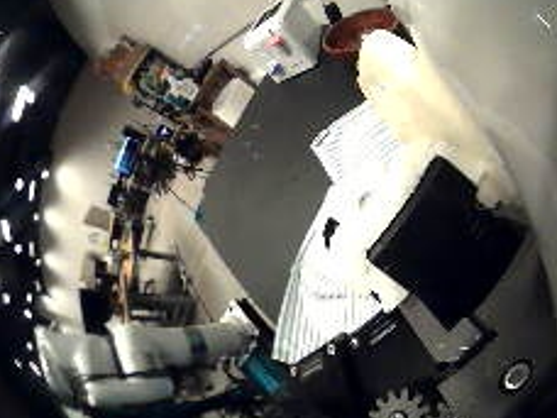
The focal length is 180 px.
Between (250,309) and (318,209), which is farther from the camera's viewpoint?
(250,309)

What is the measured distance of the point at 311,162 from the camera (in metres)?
0.371

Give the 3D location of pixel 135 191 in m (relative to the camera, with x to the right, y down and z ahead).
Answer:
(-4.017, -0.318, 4.506)

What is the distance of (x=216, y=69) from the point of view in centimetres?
101.6

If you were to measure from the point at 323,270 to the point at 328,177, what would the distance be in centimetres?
16.6

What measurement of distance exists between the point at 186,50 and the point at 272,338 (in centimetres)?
195.4

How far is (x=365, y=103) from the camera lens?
11.65 inches

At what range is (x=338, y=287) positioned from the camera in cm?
26.5

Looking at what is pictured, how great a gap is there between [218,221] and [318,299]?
37.9cm

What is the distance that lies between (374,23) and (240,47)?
990mm

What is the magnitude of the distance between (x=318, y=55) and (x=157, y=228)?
4.173 metres

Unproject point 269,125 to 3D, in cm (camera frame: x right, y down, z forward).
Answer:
(-2.9, -23.9, 50.3)

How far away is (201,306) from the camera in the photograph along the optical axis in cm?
187.4

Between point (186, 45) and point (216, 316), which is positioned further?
point (216, 316)

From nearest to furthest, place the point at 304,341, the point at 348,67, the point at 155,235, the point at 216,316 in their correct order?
the point at 304,341
the point at 348,67
the point at 216,316
the point at 155,235

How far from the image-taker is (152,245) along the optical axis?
11.646 feet

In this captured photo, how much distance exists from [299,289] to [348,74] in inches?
19.08

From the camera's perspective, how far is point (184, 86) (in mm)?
970

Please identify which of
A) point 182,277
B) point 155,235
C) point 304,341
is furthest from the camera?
point 155,235

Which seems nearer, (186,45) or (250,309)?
(250,309)

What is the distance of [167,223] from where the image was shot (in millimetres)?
3161

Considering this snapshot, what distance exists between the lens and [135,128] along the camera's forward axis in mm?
3755

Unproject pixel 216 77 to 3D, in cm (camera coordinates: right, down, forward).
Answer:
(-45.8, -88.0, 104.8)
